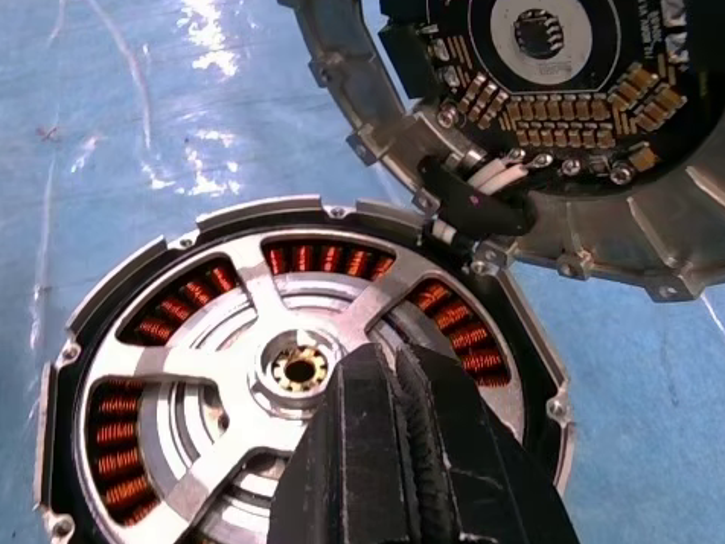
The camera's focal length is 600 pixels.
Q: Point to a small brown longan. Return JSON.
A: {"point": null}
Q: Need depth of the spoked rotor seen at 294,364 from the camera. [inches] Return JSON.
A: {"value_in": 4.3}
